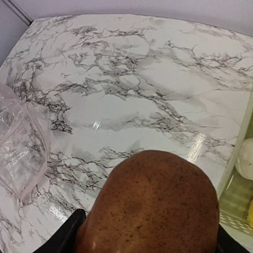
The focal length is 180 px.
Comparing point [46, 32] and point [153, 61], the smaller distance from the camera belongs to point [153, 61].
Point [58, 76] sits 41.3 centimetres from the camera.
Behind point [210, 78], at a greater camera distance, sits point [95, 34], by 14.2 centimetres.
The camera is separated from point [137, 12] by 39.8 centimetres.
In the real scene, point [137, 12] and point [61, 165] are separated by 39.8 centimetres, point to point.
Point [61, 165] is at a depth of 32.6 centimetres.
